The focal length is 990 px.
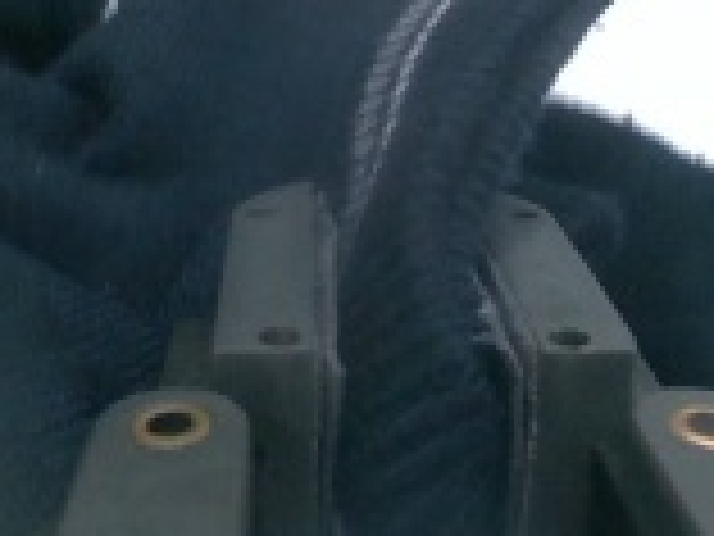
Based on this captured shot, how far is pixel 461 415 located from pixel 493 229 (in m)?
0.021

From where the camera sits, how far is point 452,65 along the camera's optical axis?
0.096 meters

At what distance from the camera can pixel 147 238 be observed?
0.379ft

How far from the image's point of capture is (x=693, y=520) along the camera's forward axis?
63 millimetres

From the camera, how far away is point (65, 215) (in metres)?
0.120

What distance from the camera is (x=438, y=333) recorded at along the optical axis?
8.5 centimetres

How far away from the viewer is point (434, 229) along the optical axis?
0.295 ft

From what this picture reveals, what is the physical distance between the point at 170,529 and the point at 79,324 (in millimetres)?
51

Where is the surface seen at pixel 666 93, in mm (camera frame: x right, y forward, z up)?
(76, 247, 44)

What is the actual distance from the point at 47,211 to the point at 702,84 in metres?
0.186

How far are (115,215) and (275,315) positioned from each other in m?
0.044

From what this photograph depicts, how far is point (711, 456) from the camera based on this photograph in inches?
2.69

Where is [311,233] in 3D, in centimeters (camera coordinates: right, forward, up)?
(-0.4, 9.4, 0.3)

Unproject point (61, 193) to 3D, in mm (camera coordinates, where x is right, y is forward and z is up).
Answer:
(-37, 122, 9)

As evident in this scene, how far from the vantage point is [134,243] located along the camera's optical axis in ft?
0.379

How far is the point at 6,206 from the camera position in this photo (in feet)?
0.400
